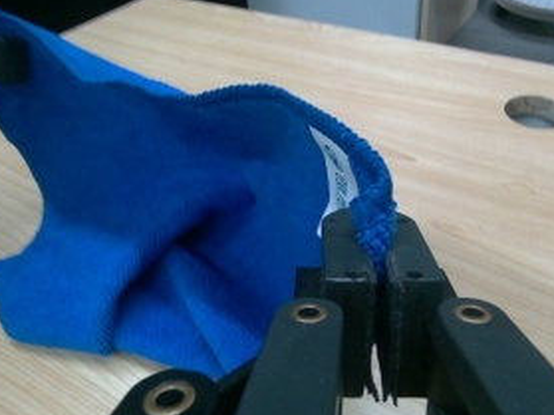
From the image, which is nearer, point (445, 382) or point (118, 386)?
point (445, 382)

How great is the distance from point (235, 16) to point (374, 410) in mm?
499

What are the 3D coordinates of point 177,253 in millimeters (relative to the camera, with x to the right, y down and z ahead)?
(-51, 24, 235)

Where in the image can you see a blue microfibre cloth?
(153,217)

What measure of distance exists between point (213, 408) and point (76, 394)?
0.201 metres

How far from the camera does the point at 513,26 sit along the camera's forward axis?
65.17 inches

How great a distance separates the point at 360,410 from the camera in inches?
7.53

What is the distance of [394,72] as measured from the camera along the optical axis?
404 mm

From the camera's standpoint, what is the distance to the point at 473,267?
0.235 metres

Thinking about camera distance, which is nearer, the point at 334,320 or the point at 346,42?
the point at 334,320

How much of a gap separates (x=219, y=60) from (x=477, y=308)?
447mm

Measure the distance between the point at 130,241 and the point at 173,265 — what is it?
30 millimetres

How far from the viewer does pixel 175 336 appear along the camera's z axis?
22.4 cm

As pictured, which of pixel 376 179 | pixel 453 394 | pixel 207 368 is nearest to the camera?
pixel 453 394

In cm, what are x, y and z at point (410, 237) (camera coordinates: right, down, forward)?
(2.8, 0.6, 8.9)

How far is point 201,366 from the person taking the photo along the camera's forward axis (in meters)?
0.212

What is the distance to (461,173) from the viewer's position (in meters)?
0.290

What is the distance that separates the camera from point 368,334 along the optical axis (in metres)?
0.077
